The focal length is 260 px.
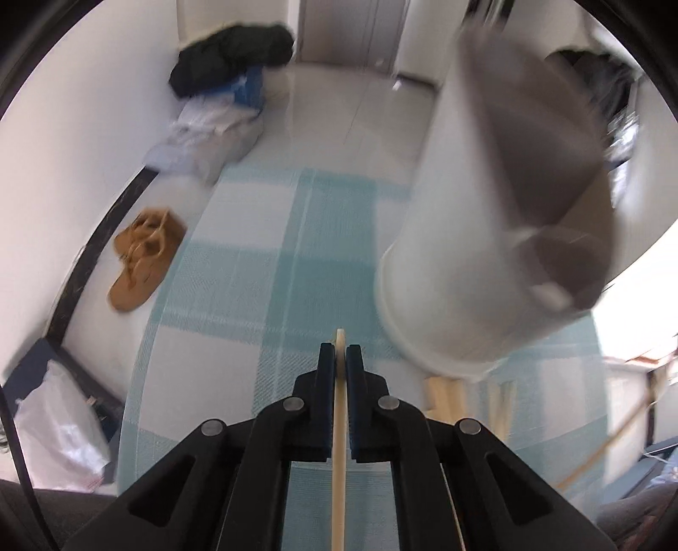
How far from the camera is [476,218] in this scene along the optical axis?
0.07m

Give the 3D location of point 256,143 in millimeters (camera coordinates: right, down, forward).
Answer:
(-333, -593, 909)

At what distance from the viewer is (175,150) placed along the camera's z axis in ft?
2.31

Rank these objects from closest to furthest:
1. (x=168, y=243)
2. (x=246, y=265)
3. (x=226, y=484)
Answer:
(x=226, y=484) → (x=246, y=265) → (x=168, y=243)

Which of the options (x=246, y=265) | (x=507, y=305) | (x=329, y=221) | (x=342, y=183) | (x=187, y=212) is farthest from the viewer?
(x=187, y=212)

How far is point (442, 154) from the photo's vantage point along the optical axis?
0.07m

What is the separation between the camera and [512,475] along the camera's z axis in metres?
0.04

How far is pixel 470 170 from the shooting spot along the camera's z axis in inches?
2.44

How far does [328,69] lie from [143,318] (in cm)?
215.8

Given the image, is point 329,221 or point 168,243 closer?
point 329,221

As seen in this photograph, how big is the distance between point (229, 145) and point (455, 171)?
92.2 centimetres

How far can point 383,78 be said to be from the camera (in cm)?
158.2

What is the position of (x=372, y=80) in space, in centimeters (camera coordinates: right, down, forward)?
(25.9, -159.6, 151.6)

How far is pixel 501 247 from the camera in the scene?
0.07 meters

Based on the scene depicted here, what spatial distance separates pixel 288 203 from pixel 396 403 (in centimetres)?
18.0

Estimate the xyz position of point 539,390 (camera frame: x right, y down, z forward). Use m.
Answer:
(0.161, 0.081, 0.152)

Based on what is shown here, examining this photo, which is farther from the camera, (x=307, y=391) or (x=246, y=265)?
(x=246, y=265)

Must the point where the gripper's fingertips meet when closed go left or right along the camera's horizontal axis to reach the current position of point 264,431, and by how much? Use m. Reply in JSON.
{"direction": "left", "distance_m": 0.021}

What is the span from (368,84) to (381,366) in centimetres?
199.5

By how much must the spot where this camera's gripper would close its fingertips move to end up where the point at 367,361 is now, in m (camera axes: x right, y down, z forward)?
(0.018, 0.009, 0.024)

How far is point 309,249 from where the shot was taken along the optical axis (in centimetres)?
18.8

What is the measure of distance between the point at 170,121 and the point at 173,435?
1.15 metres

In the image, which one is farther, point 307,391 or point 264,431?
point 307,391

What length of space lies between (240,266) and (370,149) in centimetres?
99.8

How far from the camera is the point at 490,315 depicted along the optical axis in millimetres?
89

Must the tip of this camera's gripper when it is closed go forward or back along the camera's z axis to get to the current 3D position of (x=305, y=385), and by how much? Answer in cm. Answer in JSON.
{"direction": "back", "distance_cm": 4.0}

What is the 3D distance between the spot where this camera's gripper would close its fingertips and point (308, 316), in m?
0.04
